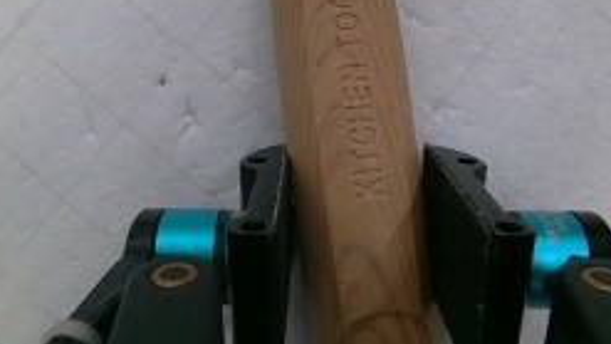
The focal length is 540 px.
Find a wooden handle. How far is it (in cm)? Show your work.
Pixel: (345, 85)
Endpoints: (287, 140), (412, 124)
Size in the image = sqrt((412 - 287)^2 + (140 - 124)^2) = 126 px
Real size: about 2.0 cm
Distance = focal length * real size / size in the image = 540 * 2.0 / 126 = 8.6 cm
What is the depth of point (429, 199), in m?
0.087
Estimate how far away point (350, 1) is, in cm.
8.4
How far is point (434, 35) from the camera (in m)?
0.109
